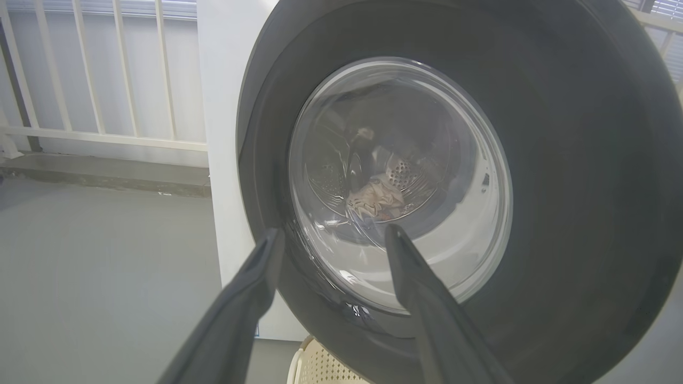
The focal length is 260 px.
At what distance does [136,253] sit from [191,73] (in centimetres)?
79.2

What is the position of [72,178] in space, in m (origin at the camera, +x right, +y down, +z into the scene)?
(-1.350, -0.133, 1.231)

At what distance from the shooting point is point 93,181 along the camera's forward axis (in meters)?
1.24

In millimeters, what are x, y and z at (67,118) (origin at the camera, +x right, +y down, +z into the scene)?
(-1340, -422, 1189)

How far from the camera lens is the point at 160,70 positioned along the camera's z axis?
3.651ft

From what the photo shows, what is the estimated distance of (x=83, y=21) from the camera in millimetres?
1018

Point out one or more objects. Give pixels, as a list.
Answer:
- clear window (399,181)

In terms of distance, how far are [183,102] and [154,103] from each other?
14.1 cm

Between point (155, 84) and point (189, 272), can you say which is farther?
point (155, 84)

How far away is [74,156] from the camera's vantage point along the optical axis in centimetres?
133.9

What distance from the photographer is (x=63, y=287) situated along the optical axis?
0.70 meters

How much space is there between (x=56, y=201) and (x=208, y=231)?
2.577 feet

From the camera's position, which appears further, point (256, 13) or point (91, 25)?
point (91, 25)

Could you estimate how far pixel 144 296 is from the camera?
2.340ft

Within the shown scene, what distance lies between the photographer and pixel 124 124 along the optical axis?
1217mm

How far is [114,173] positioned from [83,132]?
262mm

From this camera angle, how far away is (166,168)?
135.1 centimetres

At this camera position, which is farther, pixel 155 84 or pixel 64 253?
pixel 155 84
